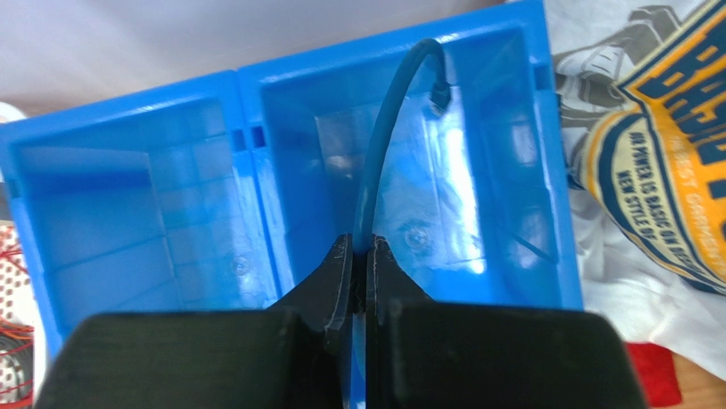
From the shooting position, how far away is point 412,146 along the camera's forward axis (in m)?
0.288

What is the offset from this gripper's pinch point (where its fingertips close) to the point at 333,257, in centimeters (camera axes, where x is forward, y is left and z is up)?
(-3.4, 0.7, 0.0)

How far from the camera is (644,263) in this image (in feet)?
0.792

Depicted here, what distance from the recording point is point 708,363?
244 millimetres

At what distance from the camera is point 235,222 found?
1.024 ft

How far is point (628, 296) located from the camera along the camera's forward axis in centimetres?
24.1

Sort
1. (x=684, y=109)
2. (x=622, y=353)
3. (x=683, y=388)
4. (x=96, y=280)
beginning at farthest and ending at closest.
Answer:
(x=683, y=388), (x=96, y=280), (x=684, y=109), (x=622, y=353)

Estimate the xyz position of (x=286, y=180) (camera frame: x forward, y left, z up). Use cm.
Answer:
(20.1, 4.0, 1.2)

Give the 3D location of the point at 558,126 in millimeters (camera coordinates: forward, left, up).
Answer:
(171, -94, 36)

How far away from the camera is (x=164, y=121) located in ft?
0.720

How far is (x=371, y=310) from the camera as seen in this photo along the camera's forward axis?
0.078m

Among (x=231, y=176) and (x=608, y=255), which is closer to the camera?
(x=608, y=255)

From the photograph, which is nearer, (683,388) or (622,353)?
(622,353)

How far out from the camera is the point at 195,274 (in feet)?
1.050

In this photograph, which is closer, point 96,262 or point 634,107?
point 634,107

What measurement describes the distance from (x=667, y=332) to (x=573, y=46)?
0.211 m

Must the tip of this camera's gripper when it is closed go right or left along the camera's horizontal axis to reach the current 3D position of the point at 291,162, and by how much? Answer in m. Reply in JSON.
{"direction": "left", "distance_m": 0.039}

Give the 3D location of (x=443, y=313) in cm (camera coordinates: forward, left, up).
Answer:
(3.4, -0.8, -1.0)

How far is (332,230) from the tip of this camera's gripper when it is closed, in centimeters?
13.4

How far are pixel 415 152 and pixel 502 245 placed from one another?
3.78 inches

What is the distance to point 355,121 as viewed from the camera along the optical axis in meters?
0.289

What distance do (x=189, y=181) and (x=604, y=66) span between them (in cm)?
30.9

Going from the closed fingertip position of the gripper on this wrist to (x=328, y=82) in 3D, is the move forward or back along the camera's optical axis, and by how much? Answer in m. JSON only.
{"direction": "forward", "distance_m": 0.052}

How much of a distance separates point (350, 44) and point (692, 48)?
0.548ft

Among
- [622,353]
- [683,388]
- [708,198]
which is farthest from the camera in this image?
[683,388]

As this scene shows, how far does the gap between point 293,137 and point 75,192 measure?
0.497 ft

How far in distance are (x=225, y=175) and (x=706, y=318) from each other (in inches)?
14.40
